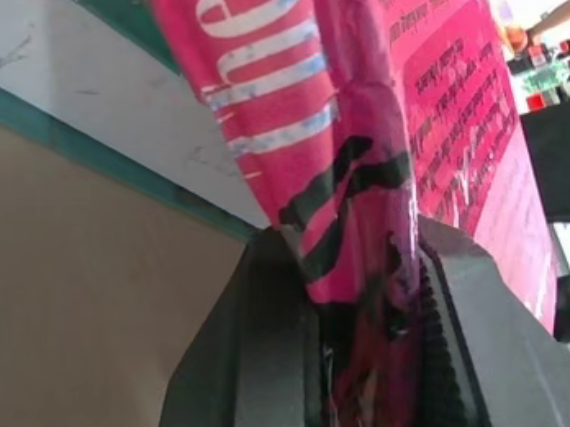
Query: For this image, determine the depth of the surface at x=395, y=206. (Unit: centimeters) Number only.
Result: 6.9
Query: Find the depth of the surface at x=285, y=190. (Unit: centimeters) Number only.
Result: 6.5
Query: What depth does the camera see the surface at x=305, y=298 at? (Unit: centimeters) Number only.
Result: 7.0
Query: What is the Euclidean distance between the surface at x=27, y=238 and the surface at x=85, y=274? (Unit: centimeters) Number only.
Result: 1.2
